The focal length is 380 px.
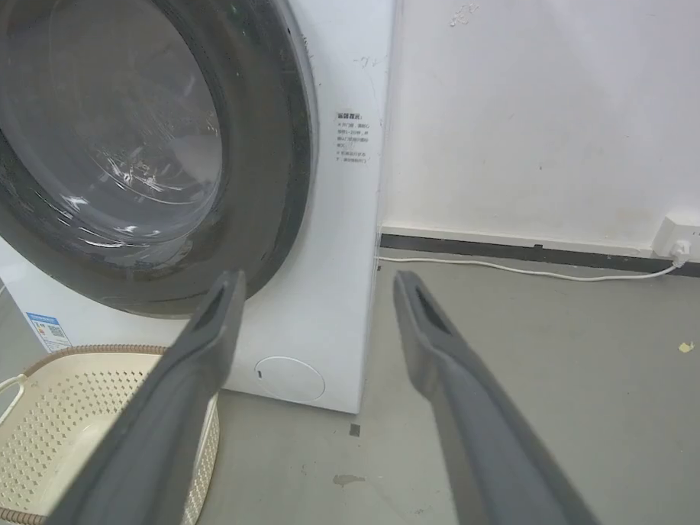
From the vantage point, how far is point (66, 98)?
40.4 cm

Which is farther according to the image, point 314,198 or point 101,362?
point 101,362

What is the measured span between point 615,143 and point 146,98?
902 millimetres

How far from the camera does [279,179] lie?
1.088 ft

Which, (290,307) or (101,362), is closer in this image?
(290,307)

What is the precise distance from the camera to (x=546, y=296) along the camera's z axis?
908 millimetres

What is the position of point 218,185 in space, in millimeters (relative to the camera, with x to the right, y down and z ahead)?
(-132, -77, 364)

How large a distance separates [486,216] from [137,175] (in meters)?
0.787

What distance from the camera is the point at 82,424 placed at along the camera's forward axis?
0.565m

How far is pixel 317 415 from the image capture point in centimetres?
63.6

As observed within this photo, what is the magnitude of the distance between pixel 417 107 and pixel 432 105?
0.105 feet

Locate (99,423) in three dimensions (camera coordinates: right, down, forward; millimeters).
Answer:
(-417, 271, 575)

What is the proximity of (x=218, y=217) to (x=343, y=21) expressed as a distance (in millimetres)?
213

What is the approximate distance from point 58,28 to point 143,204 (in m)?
0.213

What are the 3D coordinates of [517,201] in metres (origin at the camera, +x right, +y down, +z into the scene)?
(0.392, -0.144, 0.926)

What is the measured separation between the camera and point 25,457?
1.544ft

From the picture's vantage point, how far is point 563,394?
69.6cm

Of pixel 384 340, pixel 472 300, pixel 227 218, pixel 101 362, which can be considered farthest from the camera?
pixel 472 300

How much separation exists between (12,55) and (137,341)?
427mm

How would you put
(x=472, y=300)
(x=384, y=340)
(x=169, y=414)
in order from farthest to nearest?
1. (x=472, y=300)
2. (x=384, y=340)
3. (x=169, y=414)

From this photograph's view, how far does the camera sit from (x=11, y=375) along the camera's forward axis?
0.649 meters

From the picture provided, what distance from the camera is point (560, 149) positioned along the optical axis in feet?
2.790

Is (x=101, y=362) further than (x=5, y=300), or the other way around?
(x=5, y=300)
